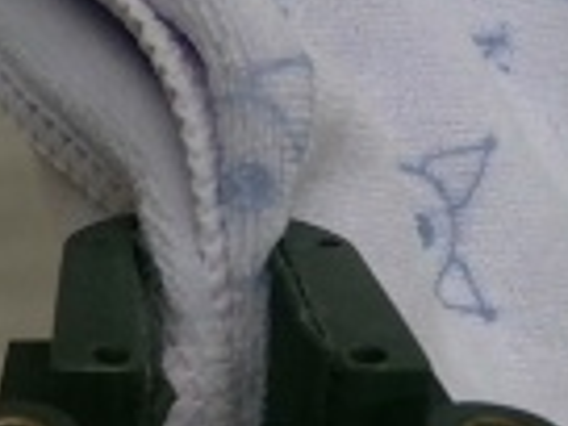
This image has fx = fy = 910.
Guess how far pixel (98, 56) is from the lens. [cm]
~9.2 cm.

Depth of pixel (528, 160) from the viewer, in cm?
~15.5 cm.

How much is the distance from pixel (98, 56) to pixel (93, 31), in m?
~0.003 m.

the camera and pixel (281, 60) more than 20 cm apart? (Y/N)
N.

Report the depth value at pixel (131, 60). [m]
~0.093 m.

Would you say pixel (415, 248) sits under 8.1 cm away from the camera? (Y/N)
N.

